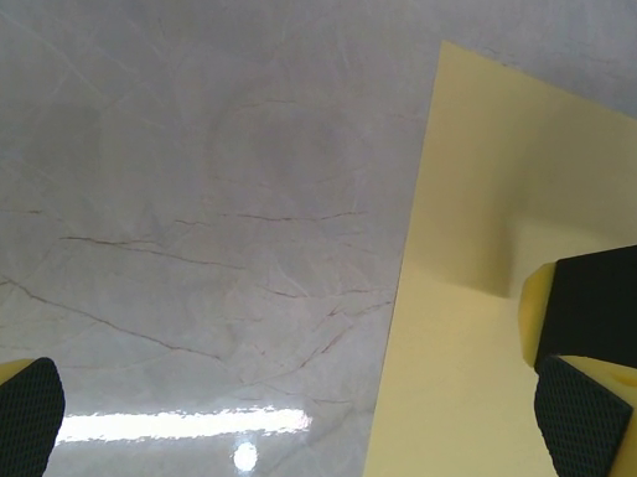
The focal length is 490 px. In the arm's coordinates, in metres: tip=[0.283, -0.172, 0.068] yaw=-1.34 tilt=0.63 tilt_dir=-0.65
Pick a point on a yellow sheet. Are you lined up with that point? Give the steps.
Yellow sheet: at (535, 176)
Spot straight below the gripper: (207, 314)
Offset right in the image ≈ 0.137 m
Offset up in the image ≈ 0.037 m
Image right, in the arm's axes = (cos(yaw), sin(yaw)) = (cos(-1.34), sin(-1.34)) = (0.229, -0.973)
Image up, in the arm's axes = (-sin(yaw), cos(yaw)) = (0.973, 0.229)
Move = offset right × image right + offset up × image up = 0.137 × (0.229, -0.973) + 0.037 × (0.973, 0.229) = (0.067, -0.125) m
Goal = tip + move = (0.283, -0.172) + (0.067, -0.125) = (0.350, -0.297) m
Length of the move = √(0.067² + (-0.125)²) = 0.142 m
Lined up (within 0.02 m)? 0.142 ≥ 0.02, so no
